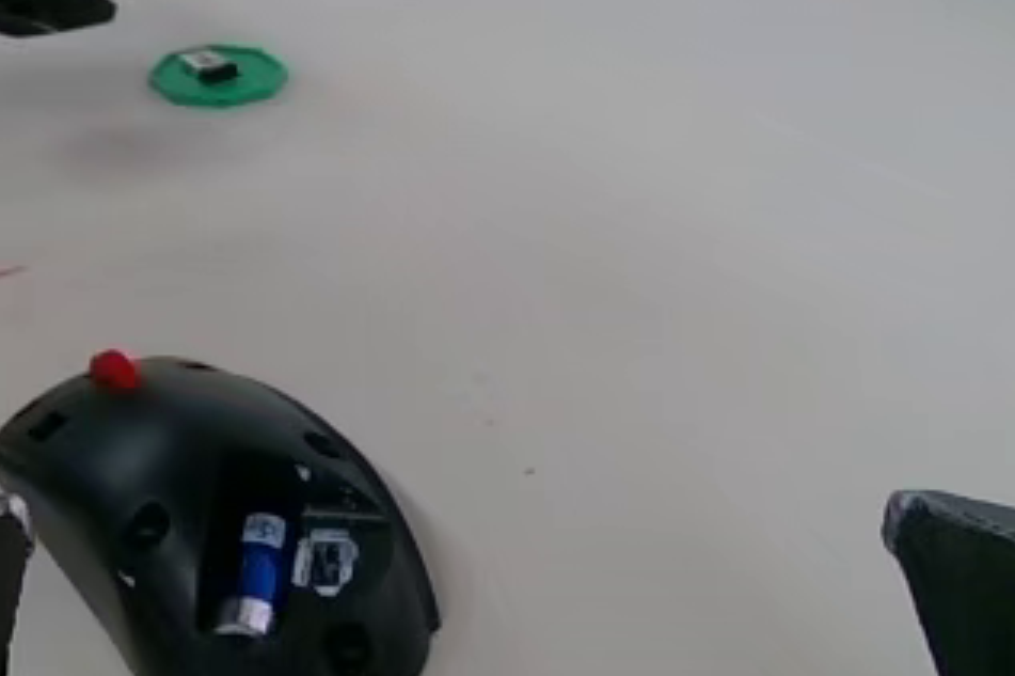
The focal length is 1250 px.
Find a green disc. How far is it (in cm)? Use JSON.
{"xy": [264, 78], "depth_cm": 44.3}
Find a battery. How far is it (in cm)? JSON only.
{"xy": [251, 610], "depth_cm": 22.1}
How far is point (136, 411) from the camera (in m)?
0.25
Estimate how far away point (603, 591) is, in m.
0.25
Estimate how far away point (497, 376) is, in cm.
30.5
